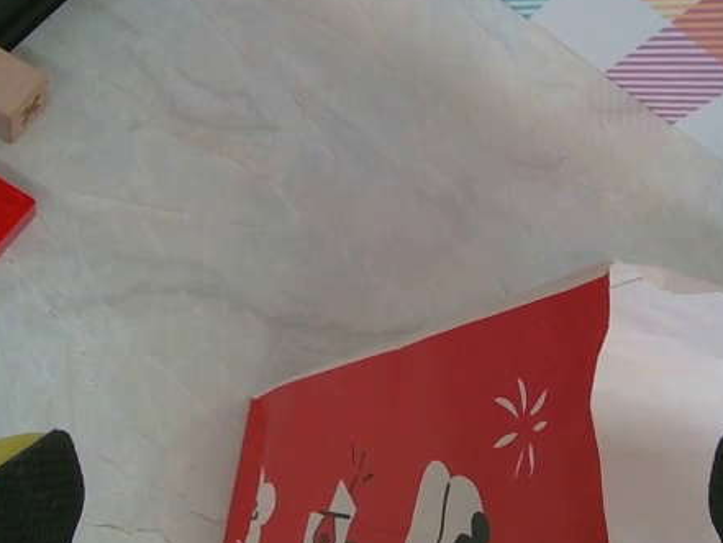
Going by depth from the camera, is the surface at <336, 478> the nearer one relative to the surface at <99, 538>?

Yep

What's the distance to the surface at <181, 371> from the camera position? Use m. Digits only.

0.339

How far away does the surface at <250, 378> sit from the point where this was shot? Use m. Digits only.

0.353

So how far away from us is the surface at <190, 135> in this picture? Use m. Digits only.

0.380

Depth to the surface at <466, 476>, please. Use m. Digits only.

0.156

